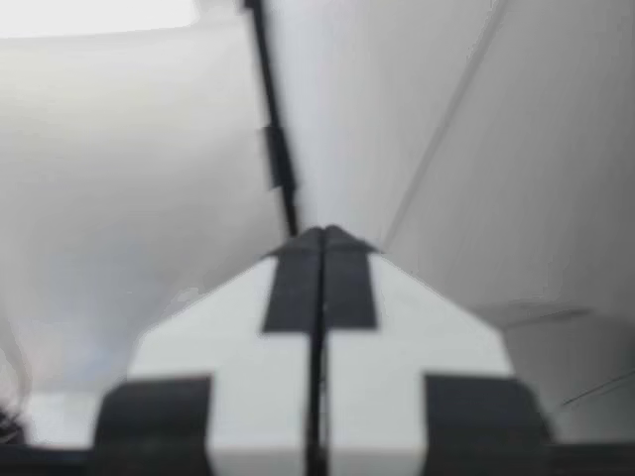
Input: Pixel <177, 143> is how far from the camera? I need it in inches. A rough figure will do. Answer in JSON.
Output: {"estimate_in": 32}
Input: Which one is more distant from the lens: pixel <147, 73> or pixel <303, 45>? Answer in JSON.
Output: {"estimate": "pixel <147, 73>"}
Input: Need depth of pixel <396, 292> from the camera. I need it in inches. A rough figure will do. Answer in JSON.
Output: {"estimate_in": 3}
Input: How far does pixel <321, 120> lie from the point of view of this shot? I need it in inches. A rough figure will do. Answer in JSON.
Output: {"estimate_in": 26}
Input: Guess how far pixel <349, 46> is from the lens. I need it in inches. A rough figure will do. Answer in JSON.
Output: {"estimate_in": 23}
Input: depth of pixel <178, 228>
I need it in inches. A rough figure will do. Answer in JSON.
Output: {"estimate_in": 33}
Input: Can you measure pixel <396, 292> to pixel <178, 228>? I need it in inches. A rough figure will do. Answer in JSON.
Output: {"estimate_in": 31}
